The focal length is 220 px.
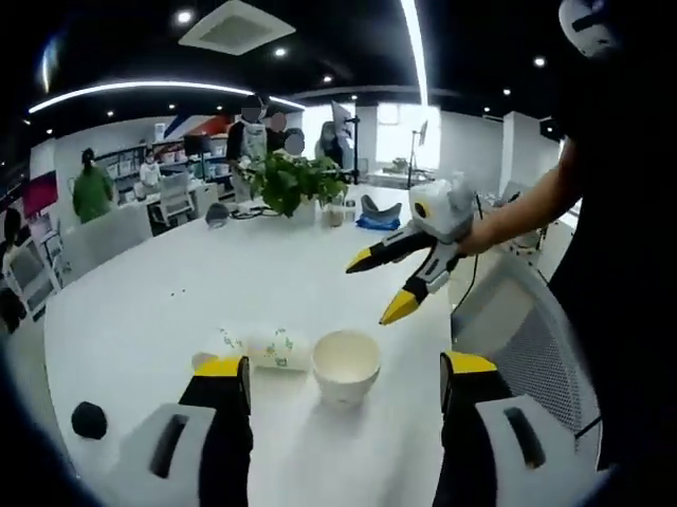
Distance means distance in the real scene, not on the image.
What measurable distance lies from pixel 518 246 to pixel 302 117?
6.14 metres

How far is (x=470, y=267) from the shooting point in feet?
7.72

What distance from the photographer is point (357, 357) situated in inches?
8.70

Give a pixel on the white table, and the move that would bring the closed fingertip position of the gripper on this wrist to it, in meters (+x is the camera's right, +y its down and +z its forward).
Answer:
(159, 305), offset (-0.427, 0.073, 0.255)

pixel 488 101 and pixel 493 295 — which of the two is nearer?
pixel 493 295

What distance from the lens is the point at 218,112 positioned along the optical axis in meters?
4.58

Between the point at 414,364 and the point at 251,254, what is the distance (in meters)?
0.55

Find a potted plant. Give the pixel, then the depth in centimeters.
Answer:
[290,181], 74.9 centimeters

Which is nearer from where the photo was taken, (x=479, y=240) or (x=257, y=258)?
(x=479, y=240)

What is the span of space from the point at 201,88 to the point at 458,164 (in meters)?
5.96

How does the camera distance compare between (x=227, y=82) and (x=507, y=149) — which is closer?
(x=227, y=82)

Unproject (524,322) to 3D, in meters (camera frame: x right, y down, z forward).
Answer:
(0.269, 0.104, 0.240)

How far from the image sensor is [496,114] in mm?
3712

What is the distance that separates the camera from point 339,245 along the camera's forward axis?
2.375ft

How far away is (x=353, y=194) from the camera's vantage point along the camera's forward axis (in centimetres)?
159.0

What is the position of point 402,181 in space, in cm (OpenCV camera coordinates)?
(93.3, -113.8, 333.3)

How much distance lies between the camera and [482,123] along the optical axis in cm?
406.9

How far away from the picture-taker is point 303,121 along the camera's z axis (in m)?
5.52

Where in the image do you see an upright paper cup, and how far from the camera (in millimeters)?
(346, 365), 216 millimeters

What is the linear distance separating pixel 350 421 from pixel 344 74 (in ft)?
17.63
